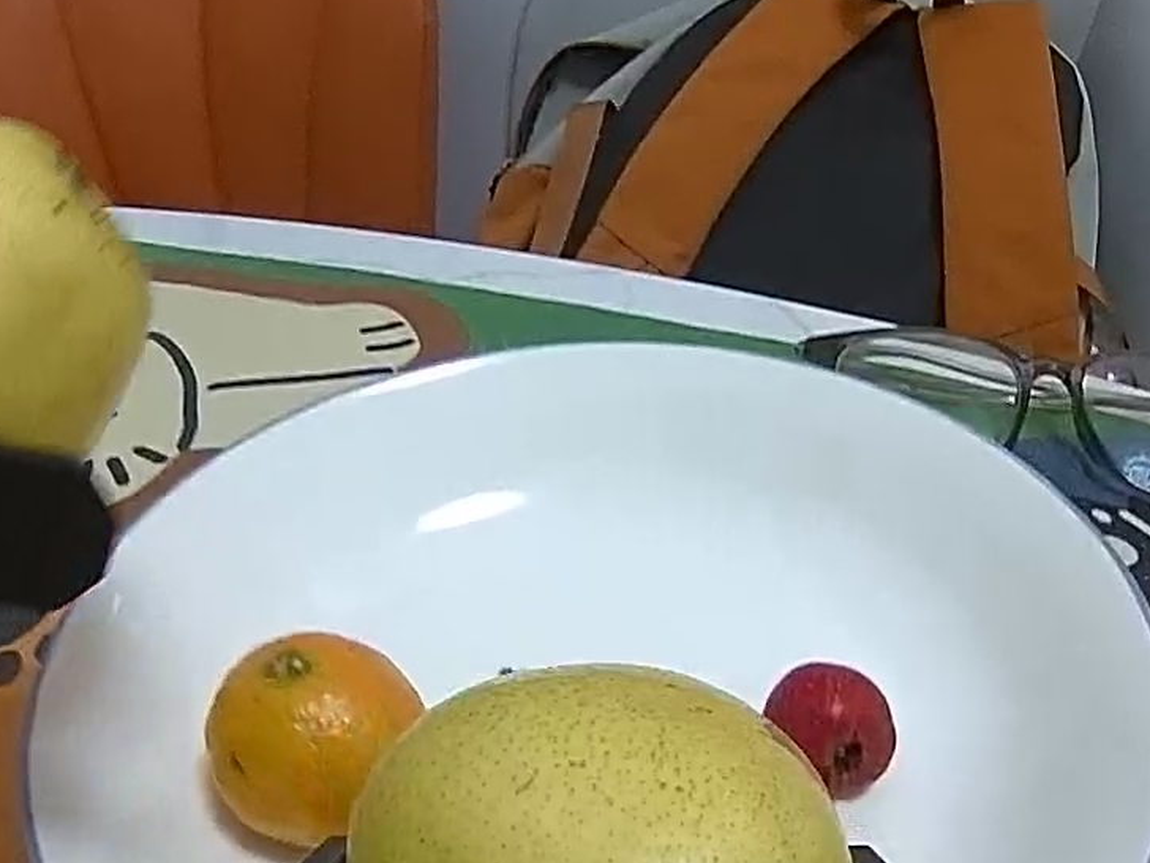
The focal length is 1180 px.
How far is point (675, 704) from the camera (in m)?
0.121
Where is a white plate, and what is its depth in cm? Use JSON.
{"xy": [724, 516], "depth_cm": 26.8}
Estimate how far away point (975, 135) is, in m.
0.557
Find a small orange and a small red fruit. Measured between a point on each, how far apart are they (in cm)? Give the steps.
Small orange: at (302, 723), depth ≈ 19.3 cm
Small red fruit: at (828, 708), depth ≈ 20.6 cm
Difference across the image ≈ 9.0 cm
Depth difference = 20.6 − 19.3 = 1.3 cm
Total distance = √(difference across the image² + depth difference²) = √(9.0² + 1.3²) = 9.1 cm
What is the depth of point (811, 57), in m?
0.614
